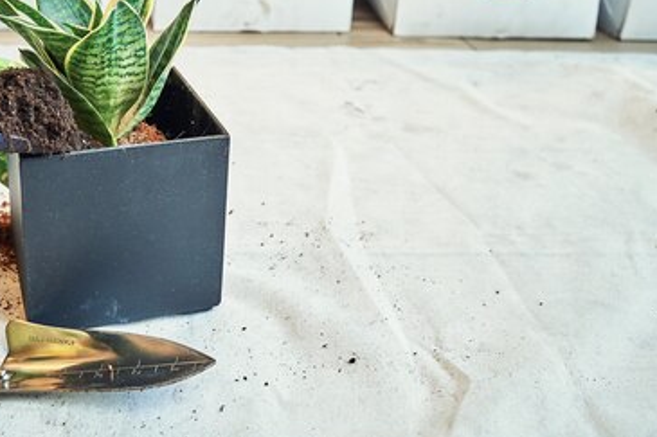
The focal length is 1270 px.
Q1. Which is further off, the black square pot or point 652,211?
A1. Point 652,211

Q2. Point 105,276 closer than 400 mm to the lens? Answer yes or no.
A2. No

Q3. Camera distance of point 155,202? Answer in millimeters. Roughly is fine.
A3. 830 mm

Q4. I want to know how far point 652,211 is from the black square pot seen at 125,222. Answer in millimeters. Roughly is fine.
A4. 457 mm

